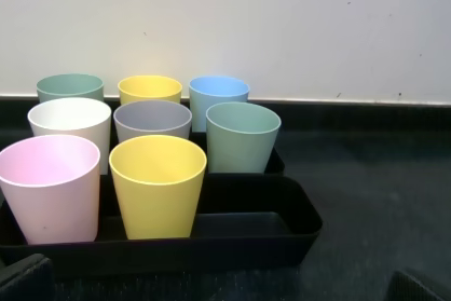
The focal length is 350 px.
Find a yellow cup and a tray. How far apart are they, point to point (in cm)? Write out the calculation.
Yellow cup: at (158, 163), depth ~ 32.9 cm
Tray: at (258, 222), depth ~ 36.3 cm
Gap across the image ~ 11.7 cm
Depth gap = 36.3 - 32.9 = 3.4 cm
Straight-line distance = sqrt(gap across the image**2 + depth gap**2) = sqrt(11.7**2 + 3.4**2) = 12.2 cm
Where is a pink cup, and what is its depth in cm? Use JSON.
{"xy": [44, 167], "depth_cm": 30.7}
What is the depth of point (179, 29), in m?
0.468
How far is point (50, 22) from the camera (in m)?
0.446
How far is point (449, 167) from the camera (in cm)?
50.5
